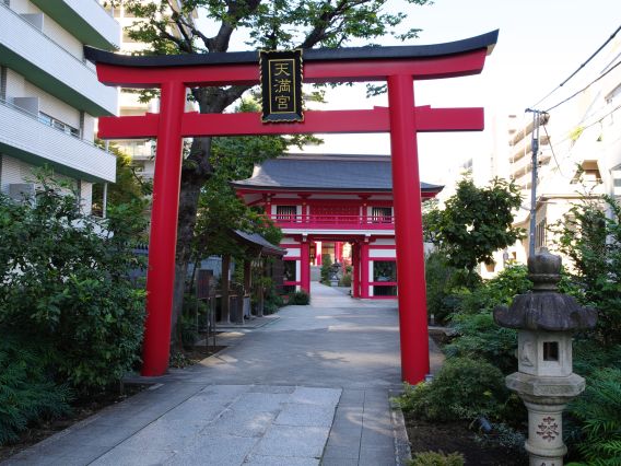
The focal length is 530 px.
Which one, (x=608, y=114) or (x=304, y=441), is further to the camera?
(x=608, y=114)

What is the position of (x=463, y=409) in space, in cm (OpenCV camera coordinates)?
(170, 196, 588)

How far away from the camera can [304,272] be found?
102ft

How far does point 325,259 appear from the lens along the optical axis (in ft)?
200

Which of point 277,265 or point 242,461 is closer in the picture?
point 242,461

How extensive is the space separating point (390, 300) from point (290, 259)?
6531mm

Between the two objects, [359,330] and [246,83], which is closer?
[246,83]

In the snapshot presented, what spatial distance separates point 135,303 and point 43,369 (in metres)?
1.31

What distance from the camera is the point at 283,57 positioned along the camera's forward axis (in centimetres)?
855

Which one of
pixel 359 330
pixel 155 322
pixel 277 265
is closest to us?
pixel 155 322

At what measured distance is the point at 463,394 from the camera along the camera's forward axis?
5963 mm

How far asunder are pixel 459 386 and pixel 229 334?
9.82 meters

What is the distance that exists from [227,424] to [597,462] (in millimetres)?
3794

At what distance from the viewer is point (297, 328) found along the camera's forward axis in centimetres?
1664

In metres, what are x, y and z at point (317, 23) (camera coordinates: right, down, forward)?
(0.14, -4.17, 10.59)

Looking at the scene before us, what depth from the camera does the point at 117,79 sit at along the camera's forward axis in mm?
9155

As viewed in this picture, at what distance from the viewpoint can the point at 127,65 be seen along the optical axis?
9.09 meters

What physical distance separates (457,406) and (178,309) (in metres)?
6.30

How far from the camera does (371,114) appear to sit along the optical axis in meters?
8.63

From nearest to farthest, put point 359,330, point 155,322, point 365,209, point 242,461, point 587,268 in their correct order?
point 242,461, point 587,268, point 155,322, point 359,330, point 365,209

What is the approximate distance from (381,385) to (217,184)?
7363 millimetres

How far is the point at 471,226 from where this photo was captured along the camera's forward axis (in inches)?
527

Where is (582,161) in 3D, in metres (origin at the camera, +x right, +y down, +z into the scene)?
(10.51, -2.77, 20.31)
